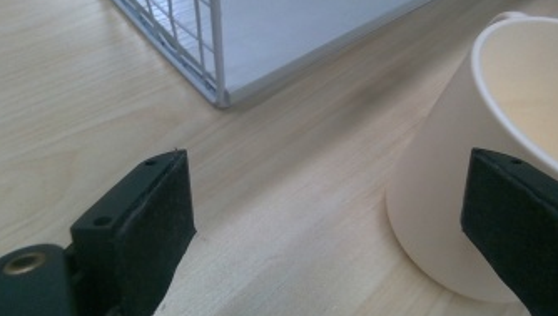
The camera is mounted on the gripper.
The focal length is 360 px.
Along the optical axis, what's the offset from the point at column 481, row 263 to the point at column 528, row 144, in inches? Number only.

-2

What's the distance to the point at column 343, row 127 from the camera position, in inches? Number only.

8

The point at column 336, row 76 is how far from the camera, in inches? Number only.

9

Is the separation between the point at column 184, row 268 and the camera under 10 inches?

yes

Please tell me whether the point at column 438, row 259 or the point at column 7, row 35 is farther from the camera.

point at column 7, row 35

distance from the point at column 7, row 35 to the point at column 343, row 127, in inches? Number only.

8

